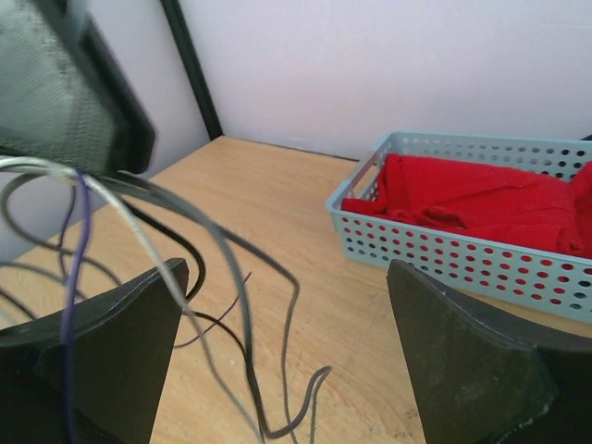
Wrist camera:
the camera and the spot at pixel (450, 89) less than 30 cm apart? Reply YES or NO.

NO

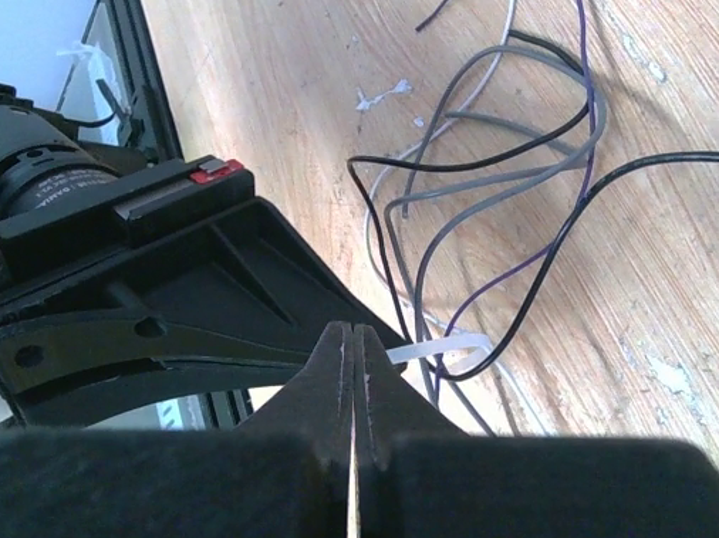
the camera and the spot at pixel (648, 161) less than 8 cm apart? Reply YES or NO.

NO

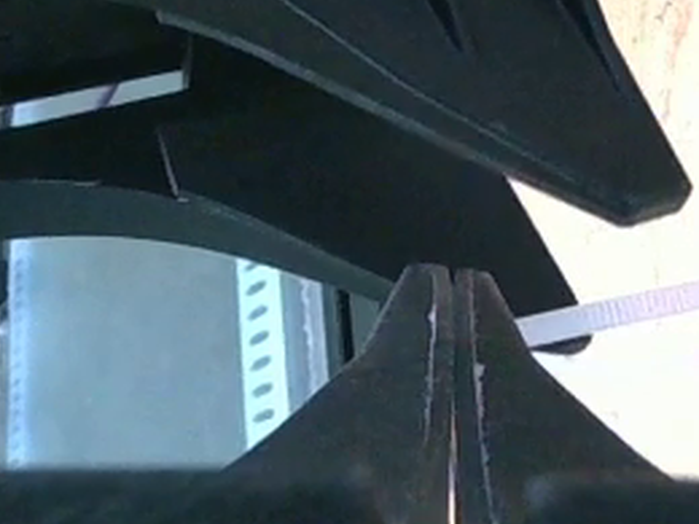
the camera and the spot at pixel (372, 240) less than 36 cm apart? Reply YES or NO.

YES

